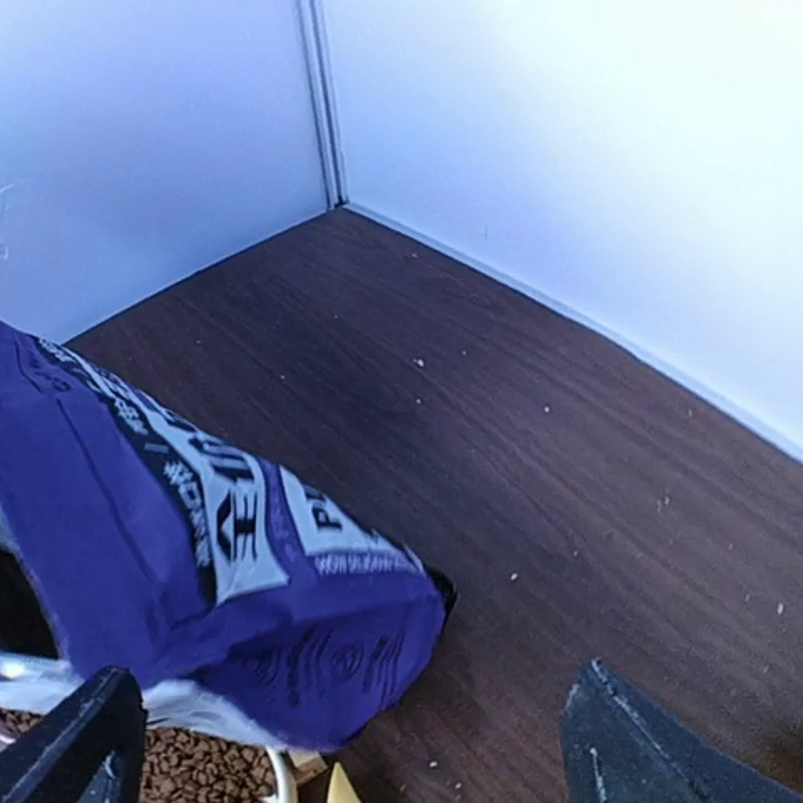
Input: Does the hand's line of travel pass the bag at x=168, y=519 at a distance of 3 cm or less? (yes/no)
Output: no
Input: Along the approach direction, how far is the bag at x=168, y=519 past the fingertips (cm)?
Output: roughly 7.7 cm
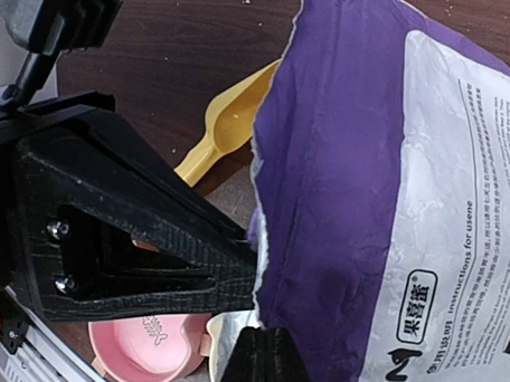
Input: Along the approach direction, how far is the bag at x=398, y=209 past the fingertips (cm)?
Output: roughly 3.4 cm
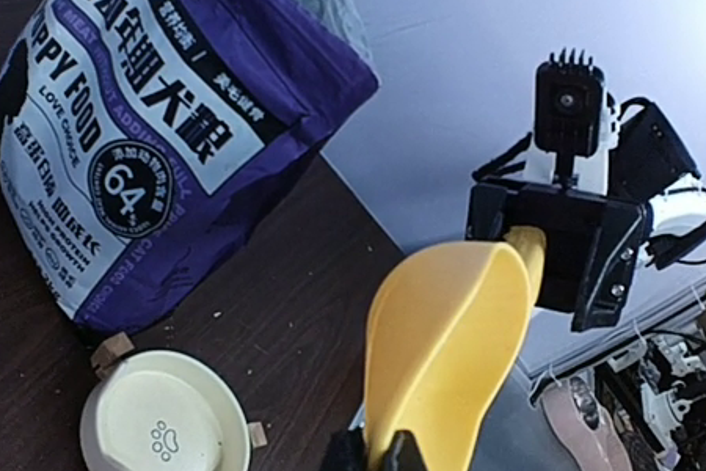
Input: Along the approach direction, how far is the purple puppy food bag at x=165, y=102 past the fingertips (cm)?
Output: roughly 20.8 cm
